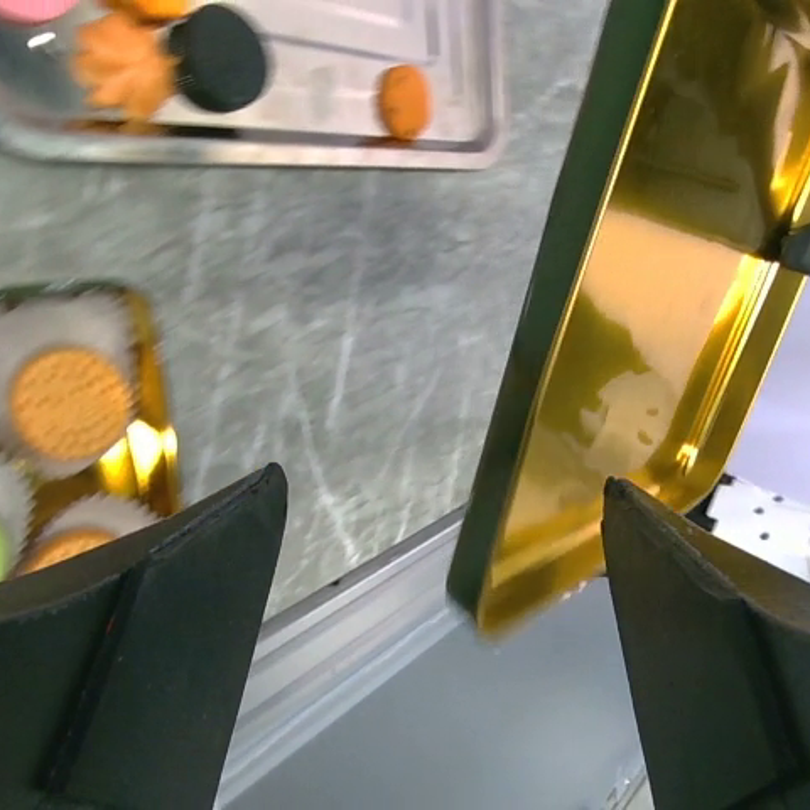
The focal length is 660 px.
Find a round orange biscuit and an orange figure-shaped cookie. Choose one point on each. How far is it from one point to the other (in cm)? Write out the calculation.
Round orange biscuit: at (71, 400), depth ≈ 28.2 cm
Orange figure-shaped cookie: at (124, 68), depth ≈ 28.7 cm
Offset in the image plane ≈ 14.8 cm
Depth offset = 28.7 − 28.2 = 0.5 cm
Distance = √(offset in the image plane² + depth offset²) = √(14.8² + 0.5²) = 14.8 cm
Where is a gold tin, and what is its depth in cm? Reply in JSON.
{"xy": [728, 110], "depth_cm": 20.1}
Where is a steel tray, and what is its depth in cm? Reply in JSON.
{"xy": [329, 46], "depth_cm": 37.6}
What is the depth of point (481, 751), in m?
0.60
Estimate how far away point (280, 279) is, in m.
0.38
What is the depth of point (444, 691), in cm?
54.4
